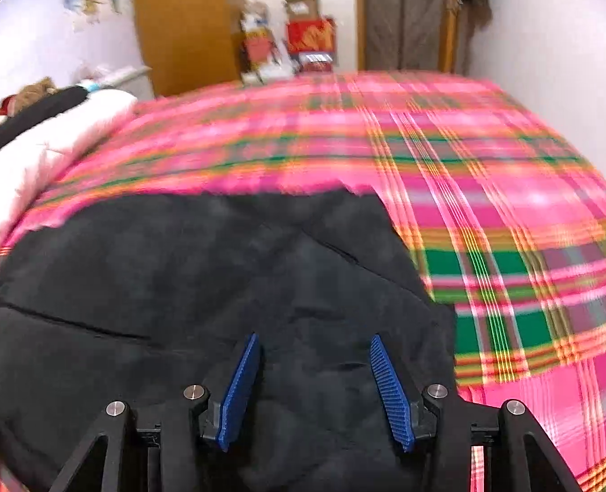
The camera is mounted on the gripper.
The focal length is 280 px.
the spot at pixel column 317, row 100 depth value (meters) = 0.61
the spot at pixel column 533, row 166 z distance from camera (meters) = 0.32
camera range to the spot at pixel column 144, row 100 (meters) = 1.30
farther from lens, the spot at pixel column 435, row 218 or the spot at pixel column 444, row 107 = spot at pixel column 444, row 107
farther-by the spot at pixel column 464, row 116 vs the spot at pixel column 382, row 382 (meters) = 0.38
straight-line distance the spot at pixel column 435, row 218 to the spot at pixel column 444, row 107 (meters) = 0.42
